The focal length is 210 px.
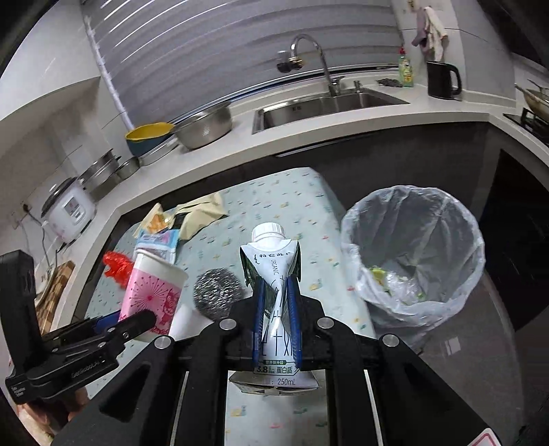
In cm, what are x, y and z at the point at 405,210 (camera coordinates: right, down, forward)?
(26.3, -4.1, 37.5)

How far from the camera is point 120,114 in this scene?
0.874 meters

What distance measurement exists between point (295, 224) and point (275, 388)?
318 millimetres

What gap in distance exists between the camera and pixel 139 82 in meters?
0.798

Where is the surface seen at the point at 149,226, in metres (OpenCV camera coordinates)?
(-0.320, -0.011, 0.469)

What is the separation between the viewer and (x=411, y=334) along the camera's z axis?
0.228 metres

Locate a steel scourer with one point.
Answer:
[218, 292]

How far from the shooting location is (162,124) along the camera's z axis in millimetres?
951

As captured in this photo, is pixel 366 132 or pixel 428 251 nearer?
pixel 428 251

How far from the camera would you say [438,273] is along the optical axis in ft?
1.230

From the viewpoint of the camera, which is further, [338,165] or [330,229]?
[338,165]

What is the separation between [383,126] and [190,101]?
3.220 feet

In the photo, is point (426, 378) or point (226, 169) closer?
point (426, 378)

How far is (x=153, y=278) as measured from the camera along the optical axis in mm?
169

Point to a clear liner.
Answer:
[415, 254]

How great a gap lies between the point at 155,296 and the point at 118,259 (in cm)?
32.7

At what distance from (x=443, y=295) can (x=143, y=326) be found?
1.612 ft

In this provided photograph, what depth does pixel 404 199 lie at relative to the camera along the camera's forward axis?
14.07 inches

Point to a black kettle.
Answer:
(443, 81)

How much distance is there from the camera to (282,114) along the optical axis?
3.045 feet
